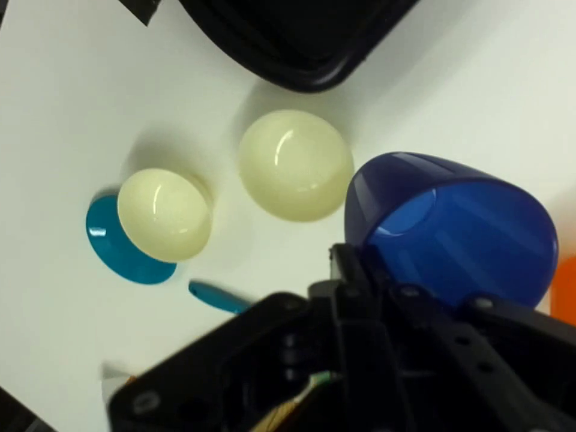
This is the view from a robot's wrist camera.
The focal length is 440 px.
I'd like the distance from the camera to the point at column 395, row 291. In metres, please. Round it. It's about 0.13 metres away.
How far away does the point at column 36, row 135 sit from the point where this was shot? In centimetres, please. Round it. Somewhere near 40 centimetres.
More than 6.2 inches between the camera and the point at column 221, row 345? no
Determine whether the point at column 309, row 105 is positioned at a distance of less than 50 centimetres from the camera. yes
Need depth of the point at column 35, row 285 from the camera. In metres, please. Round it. The depth is 0.51 metres.
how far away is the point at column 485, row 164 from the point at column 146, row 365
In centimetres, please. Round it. About 43 centimetres, straight-line.
